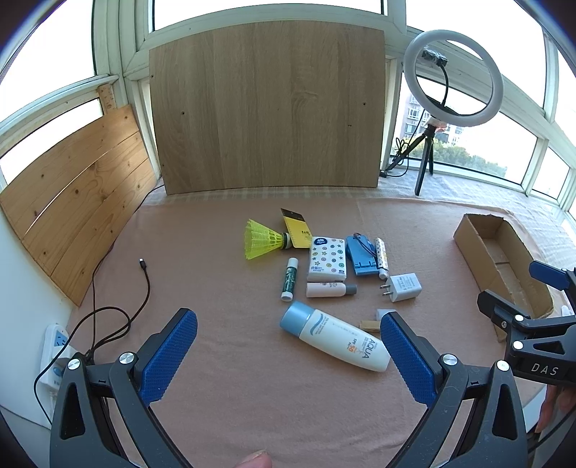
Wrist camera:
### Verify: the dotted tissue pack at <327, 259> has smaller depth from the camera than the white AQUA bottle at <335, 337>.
no

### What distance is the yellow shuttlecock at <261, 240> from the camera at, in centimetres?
The z-distance from the camera to the yellow shuttlecock at <261, 240> is 33.1 centimetres.

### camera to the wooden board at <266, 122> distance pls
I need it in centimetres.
Measured from the camera, the wooden board at <266, 122> is 42.8 centimetres away.

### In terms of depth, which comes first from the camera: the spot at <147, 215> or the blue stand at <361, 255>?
In the comparison between the spot at <147, 215> and the blue stand at <361, 255>, the closer to the camera is the blue stand at <361, 255>.

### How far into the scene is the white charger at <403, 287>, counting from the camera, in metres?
The depth of the white charger at <403, 287> is 0.284 metres.

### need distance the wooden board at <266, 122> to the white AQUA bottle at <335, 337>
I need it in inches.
The distance from the wooden board at <266, 122> to the white AQUA bottle at <335, 337> is 17.0 inches.

